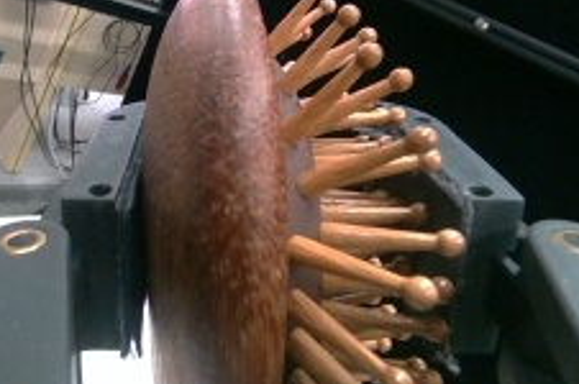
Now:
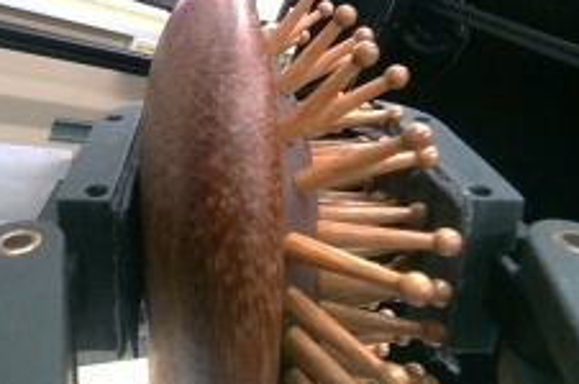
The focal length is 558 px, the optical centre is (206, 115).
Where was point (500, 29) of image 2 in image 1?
out of view
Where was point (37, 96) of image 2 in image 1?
out of view
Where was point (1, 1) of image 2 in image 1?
out of view
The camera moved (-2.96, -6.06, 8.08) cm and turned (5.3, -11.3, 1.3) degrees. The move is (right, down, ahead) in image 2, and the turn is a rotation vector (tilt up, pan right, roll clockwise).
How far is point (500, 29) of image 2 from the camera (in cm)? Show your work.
In image 1: out of view, so can't triangulate
Depth ≈ 119.4 cm
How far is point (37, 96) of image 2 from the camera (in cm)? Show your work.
In image 1: out of view, so can't triangulate
Depth ≈ 138.8 cm
